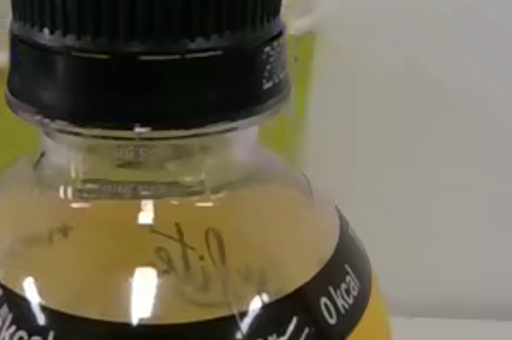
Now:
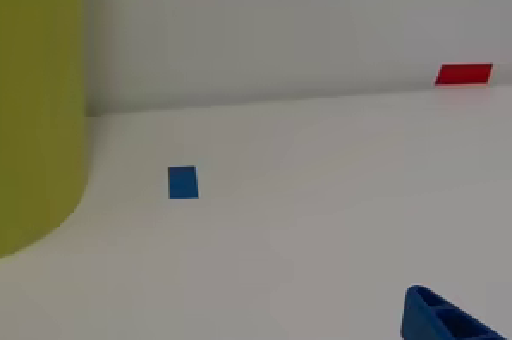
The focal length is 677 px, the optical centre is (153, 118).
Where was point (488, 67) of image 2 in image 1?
out of view
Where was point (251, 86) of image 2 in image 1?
[448, 293]
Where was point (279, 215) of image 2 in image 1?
out of view
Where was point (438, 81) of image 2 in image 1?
out of view
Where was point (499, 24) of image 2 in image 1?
out of view
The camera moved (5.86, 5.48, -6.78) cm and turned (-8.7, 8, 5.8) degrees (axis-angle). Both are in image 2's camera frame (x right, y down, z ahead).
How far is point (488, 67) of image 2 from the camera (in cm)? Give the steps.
In image 1: out of view, so can't triangulate
Depth ≈ 54.9 cm
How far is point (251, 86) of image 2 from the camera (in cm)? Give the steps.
In image 1: (448, 293)
Lens distortion: small
Corrected for the turn = (448, 293) rotated by (8.7, -8, -5.8) degrees = (346, 157)
Disparity in x = 346 − 251 = 95 px
Pixels from centre = 346 − 153 = 193 px
Depth = (focal length × move right − pixels from centre × move ahead) / disparity = (677 × 5.86 − 193 × (-6.78)) / 95 = (3967.22 − (-1308.54)) / 95 = 5275.76 / 95 = 55.5 cm
